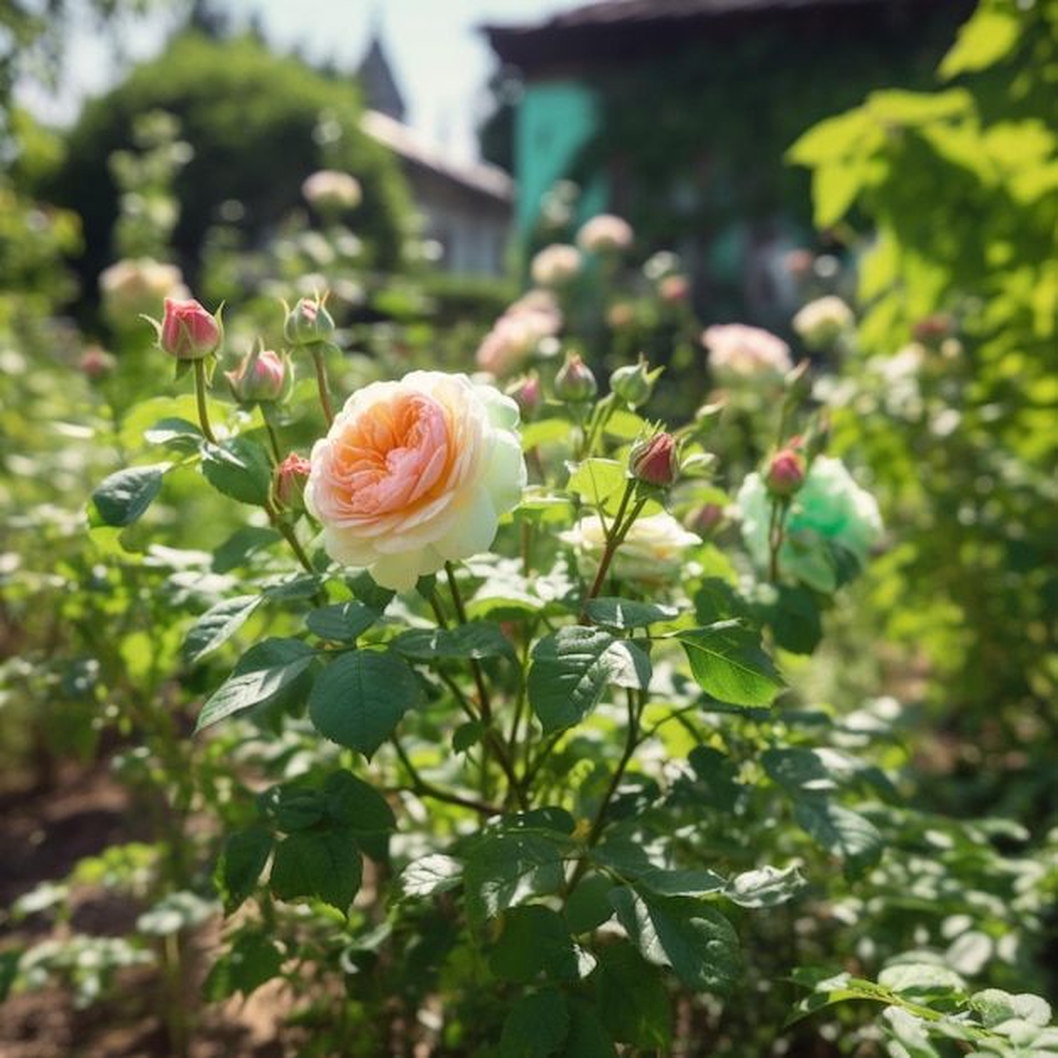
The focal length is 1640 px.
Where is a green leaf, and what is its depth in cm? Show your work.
Pixel: (681, 937)
Opposite edges: (610, 893), (737, 974)
Span in pixels = √((737 − 610)² + (974 − 893)²) = 151 px
Real span ≈ 6.1 cm
Distance from the camera = focal length × real span / span in pixels = 1640 × 6.1 / 151 = 66.3 cm
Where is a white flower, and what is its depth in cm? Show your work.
Pixel: (416, 475)
Opposite edges: (325, 548), (509, 399)
Span in pixels = √((509 − 325)² + (548 − 399)²) = 237 px
Real span ≈ 9.7 cm
Distance from the camera = focal length × real span / span in pixels = 1640 × 9.7 / 237 = 67.1 cm
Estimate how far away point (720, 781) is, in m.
0.696
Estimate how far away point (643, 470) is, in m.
0.677
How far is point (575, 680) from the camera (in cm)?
67.0
